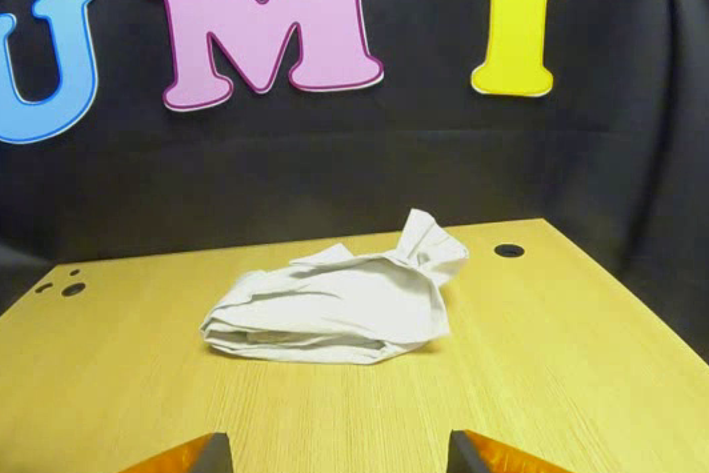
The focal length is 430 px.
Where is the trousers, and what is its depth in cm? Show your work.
Pixel: (332, 308)
Endpoints: (220, 352), (464, 261)
Size in the image = sqrt((464 - 220)^2 + (352 - 261)^2) = 260 px
Real size ≈ 35.6 cm
Distance from the camera = focal length * real size / size in the image = 430 * 35.6 / 260 = 58.9 cm
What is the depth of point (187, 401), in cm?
46.2
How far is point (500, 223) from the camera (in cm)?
85.7
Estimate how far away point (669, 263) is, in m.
0.687
